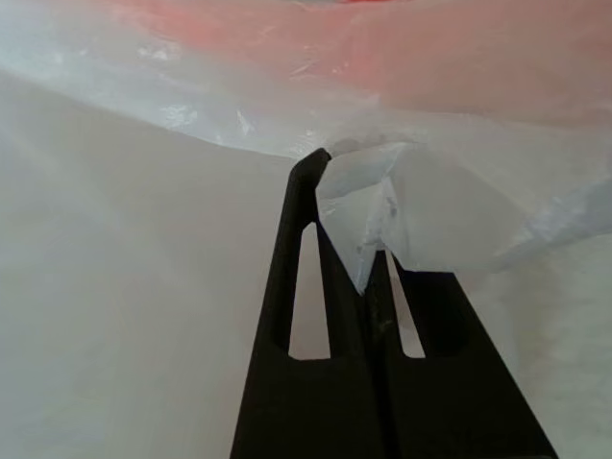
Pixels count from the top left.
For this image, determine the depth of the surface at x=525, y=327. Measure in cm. ~32.7 centimetres.
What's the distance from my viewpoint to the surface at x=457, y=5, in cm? ~25.9 centimetres.
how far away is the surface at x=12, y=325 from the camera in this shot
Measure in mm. ~485 millimetres.
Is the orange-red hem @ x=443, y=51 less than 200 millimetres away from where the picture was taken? No.
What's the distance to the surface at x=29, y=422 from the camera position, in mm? ~516 millimetres.
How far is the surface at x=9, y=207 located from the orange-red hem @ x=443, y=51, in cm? ~31.9 centimetres.
